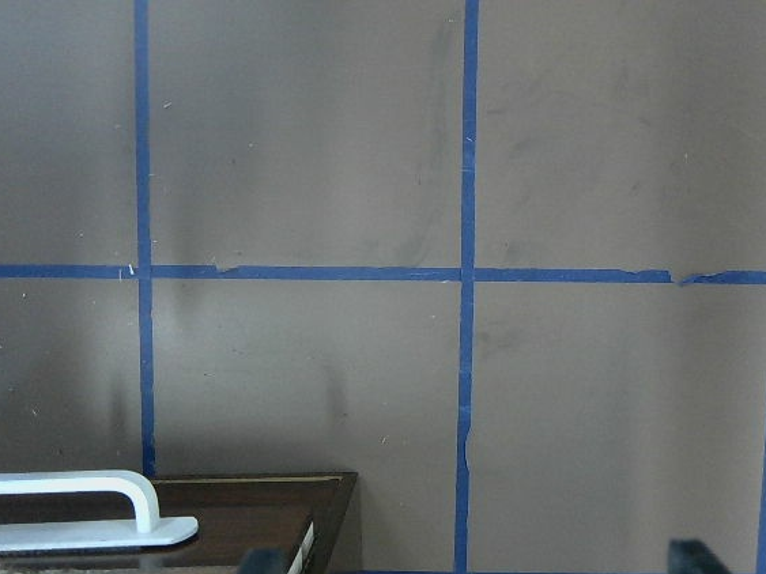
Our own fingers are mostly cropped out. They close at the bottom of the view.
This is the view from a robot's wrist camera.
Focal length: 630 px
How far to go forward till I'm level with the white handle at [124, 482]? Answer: Around 7.7 in to go.
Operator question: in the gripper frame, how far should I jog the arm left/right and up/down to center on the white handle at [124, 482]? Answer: Go 7.3 in left and 2.0 in down.
